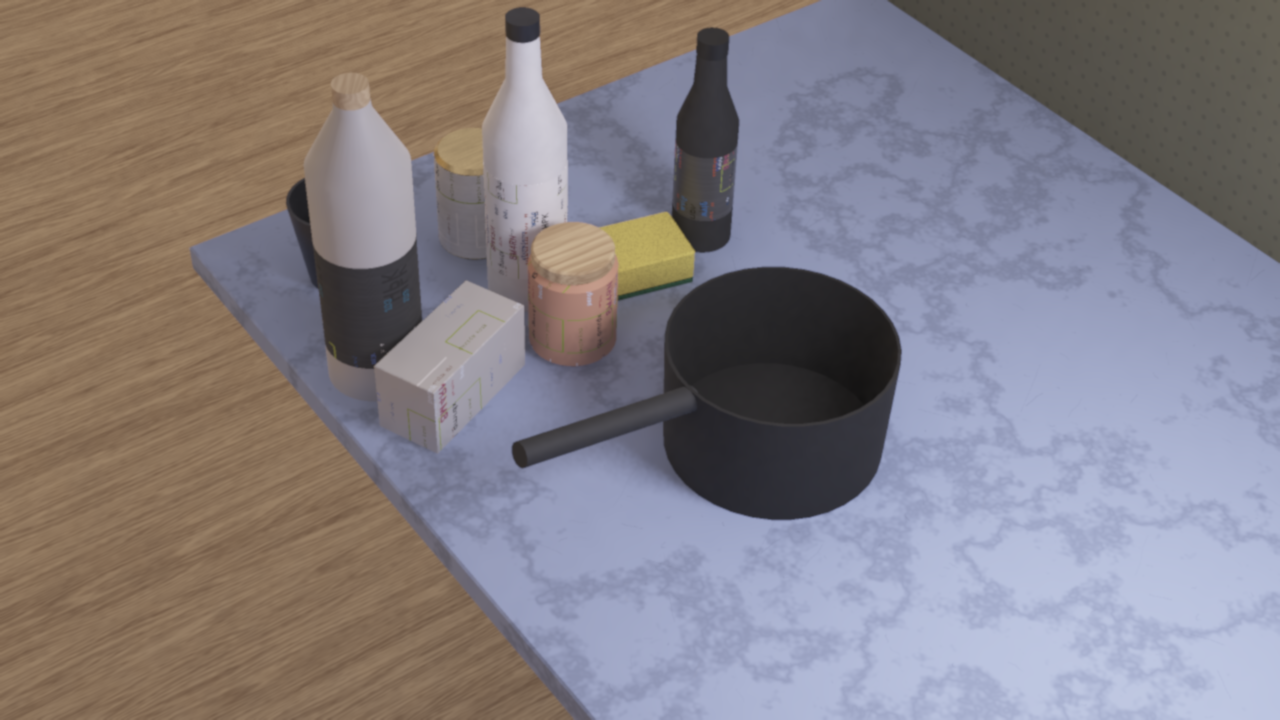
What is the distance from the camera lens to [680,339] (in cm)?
160.9

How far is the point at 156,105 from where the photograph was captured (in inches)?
135.53

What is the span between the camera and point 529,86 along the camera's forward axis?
1.60 meters

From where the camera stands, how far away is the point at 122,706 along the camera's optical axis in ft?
8.02

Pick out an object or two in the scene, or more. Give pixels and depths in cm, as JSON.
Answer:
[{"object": "bottle", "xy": [706, 149], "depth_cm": 172.9}]

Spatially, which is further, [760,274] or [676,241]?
[676,241]

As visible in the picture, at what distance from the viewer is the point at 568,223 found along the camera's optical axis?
1662 millimetres

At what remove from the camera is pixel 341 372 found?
5.369 ft

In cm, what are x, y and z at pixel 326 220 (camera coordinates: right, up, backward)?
(-25.8, 11.5, -151.7)

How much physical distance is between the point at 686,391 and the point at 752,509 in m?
0.12

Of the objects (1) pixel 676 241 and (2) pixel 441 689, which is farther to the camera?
(2) pixel 441 689

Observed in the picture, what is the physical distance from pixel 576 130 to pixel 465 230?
0.808 ft

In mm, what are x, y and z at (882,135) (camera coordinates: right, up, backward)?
(259, 240, -1967)

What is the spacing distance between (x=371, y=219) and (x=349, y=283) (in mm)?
72

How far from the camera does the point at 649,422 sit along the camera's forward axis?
147.8cm

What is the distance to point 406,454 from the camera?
63.06 inches

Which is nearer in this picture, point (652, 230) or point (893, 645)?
point (893, 645)

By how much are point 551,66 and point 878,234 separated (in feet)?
6.01
